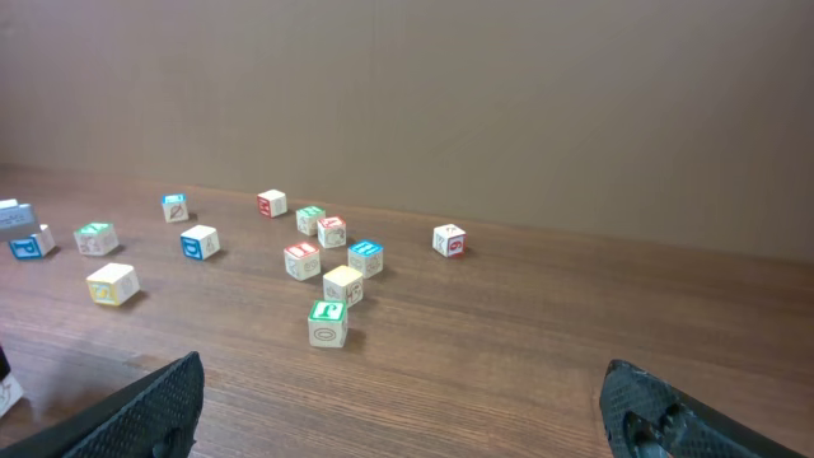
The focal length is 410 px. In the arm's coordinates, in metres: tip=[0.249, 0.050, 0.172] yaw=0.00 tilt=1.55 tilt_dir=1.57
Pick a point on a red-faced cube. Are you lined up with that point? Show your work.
Red-faced cube: pixel (448, 234)
Spot straight below the gripper: below the image
Gap right in the image ≈ 0.060 m
Gap up in the image ≈ 0.394 m
Image right, in the arm's axes = (cos(yaw), sin(yaw)) = (cos(0.00), sin(0.00)) = (1.000, 0.000)
Image up, in the arm's axes = (-sin(yaw), cos(yaw)) = (0.000, 1.000)
Move = gap right × image right + gap up × image up = 0.060 × (1.000, 0.000) + 0.394 × (0.000, 1.000) = (0.060, 0.394) m
Target = tip + move = (0.249, 0.050) + (0.060, 0.394) = (0.309, 0.444) m
Distance to move = √(0.060² + 0.394²) = 0.399 m
Lined up (within 0.02 m)? 0.399 ≥ 0.02, so no
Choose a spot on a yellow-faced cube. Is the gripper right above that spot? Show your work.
Yellow-faced cube: pixel (344, 279)
Spot straight below the gripper: below the image
Gap right in the image ≈ -0.055 m
Gap up in the image ≈ 0.283 m
Image right, in the arm's axes = (cos(yaw), sin(yaw)) = (cos(0.00), sin(0.00)) = (1.000, 0.000)
Image up, in the arm's axes = (-sin(yaw), cos(yaw)) = (0.000, 1.000)
Move = gap right × image right + gap up × image up = -0.055 × (1.000, 0.000) + 0.283 × (0.000, 1.000) = (-0.055, 0.283) m
Target = tip + move = (0.249, 0.050) + (-0.055, 0.283) = (0.194, 0.333) m
Distance to move = √((-0.055)² + 0.283²) = 0.288 m
Lined up (within 0.02 m)? 0.288 ≥ 0.02, so no
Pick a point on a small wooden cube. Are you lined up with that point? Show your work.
Small wooden cube: pixel (115, 286)
Spot straight below the gripper: below the image
Gap right in the image ≈ -0.279 m
Gap up in the image ≈ 0.266 m
Image right, in the arm's axes = (cos(yaw), sin(yaw)) = (cos(0.00), sin(0.00)) = (1.000, 0.000)
Image up, in the arm's axes = (-sin(yaw), cos(yaw)) = (0.000, 1.000)
Move = gap right × image right + gap up × image up = -0.279 × (1.000, 0.000) + 0.266 × (0.000, 1.000) = (-0.279, 0.266) m
Target = tip + move = (0.249, 0.050) + (-0.279, 0.266) = (-0.030, 0.316) m
Distance to move = √((-0.279)² + 0.266²) = 0.385 m
Lined up (within 0.02 m)? 0.385 ≥ 0.02, so no
